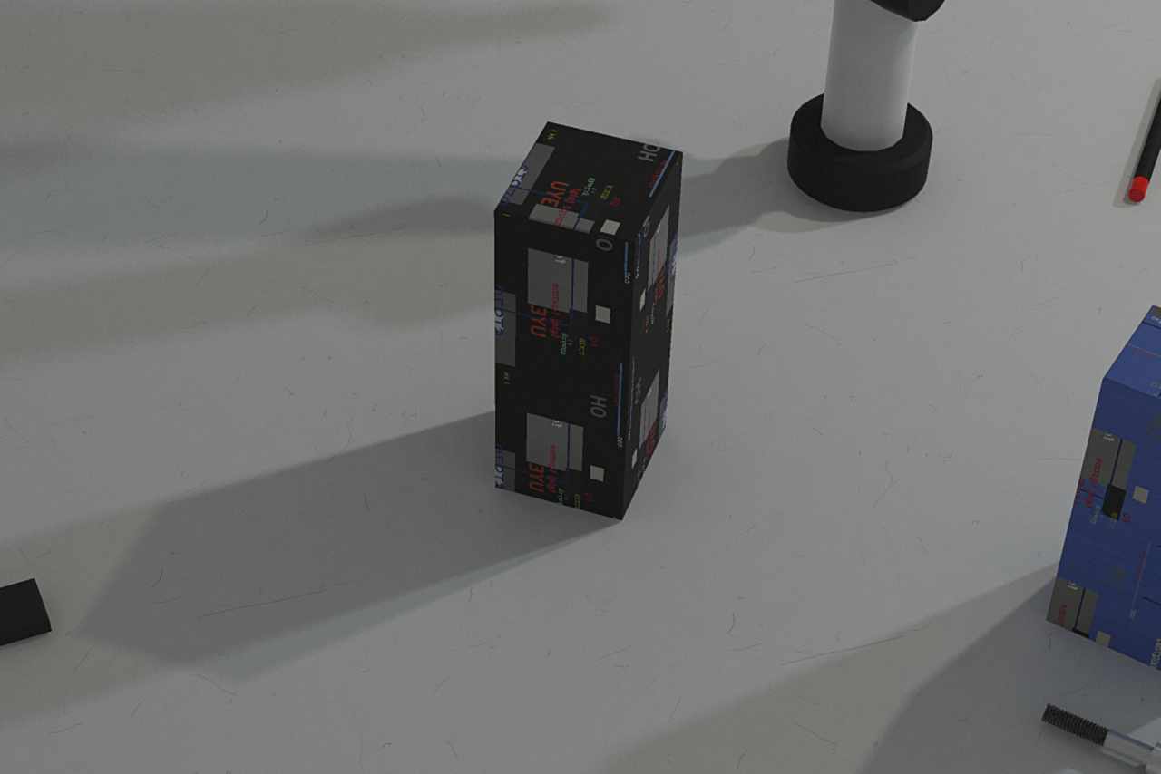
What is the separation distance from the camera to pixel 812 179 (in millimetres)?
1403

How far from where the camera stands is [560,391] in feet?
3.847

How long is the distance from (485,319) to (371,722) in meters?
0.292

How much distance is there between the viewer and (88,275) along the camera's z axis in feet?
4.434

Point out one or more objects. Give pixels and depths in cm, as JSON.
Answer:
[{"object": "box", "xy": [584, 316], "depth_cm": 113.4}]

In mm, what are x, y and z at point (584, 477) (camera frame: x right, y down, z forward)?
(2, 46, 1207)

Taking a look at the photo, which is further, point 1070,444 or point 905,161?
point 905,161

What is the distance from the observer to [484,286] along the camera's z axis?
4.436 feet

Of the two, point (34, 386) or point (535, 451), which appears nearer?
point (535, 451)

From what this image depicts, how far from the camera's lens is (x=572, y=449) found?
1.197 m

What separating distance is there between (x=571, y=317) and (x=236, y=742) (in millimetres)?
255

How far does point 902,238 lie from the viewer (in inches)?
54.77

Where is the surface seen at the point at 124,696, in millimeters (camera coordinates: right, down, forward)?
(-217, 147, 1129)

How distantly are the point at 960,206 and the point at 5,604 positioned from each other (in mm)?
607

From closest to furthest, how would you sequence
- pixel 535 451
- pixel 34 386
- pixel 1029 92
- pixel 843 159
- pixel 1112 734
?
pixel 1112 734, pixel 535 451, pixel 34 386, pixel 843 159, pixel 1029 92

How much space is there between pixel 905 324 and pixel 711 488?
174 millimetres

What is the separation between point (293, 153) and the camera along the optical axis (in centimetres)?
143.8

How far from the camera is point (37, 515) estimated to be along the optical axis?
47.81 inches
